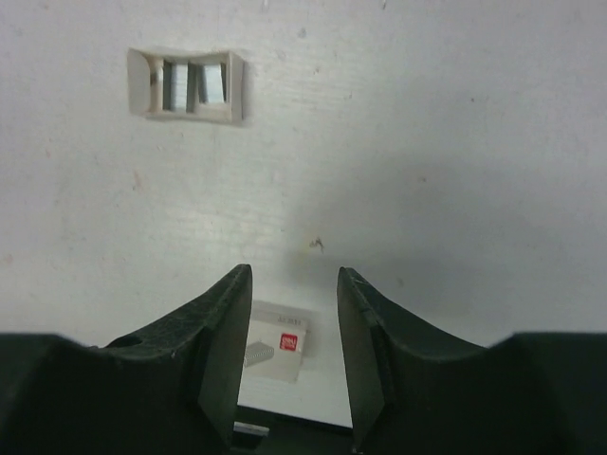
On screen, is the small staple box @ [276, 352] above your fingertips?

no

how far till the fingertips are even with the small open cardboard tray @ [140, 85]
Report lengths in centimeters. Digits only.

9.2

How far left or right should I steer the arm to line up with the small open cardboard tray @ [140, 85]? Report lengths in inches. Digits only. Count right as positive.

-3.1

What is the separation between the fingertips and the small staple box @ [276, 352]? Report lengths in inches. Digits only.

2.4

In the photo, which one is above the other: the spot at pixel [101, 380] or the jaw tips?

the jaw tips

